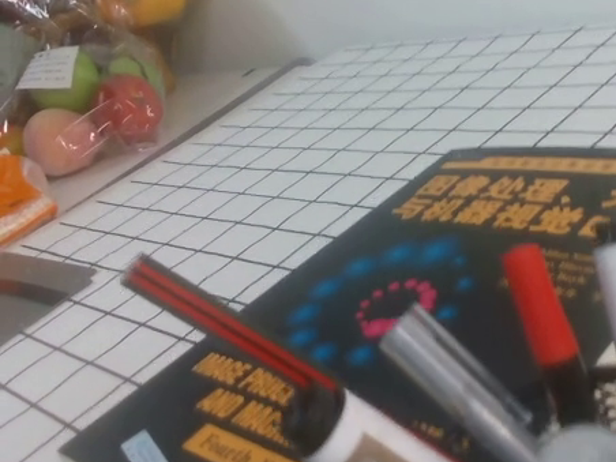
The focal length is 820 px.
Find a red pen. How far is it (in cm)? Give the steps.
Position in the image: (549, 334)
Edges: (529, 343), (571, 327)
Span in the image = sqrt((571 - 529)**2 + (343 - 327)**2) = 45 px
Real span ~ 1.0 cm
Depth = focal length * real span / span in the image = 820 * 1.0 / 45 = 18.2 cm
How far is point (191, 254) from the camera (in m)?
0.627
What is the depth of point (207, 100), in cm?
106.0
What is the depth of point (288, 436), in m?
0.170
